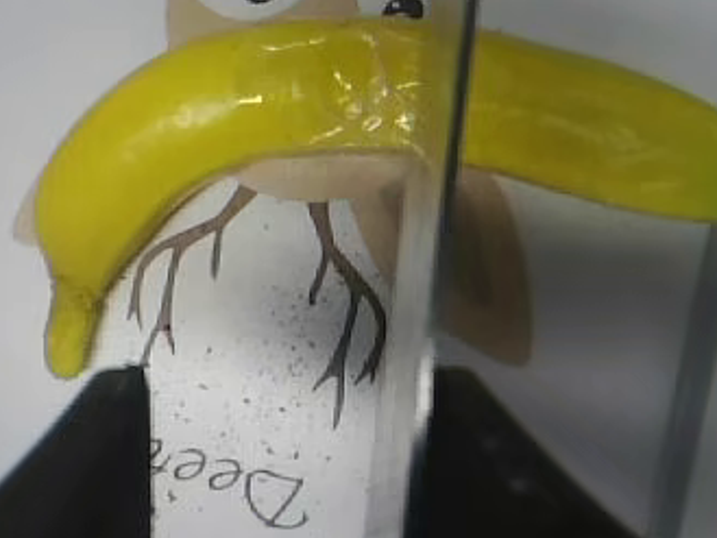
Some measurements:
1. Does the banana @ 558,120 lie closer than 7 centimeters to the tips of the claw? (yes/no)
no
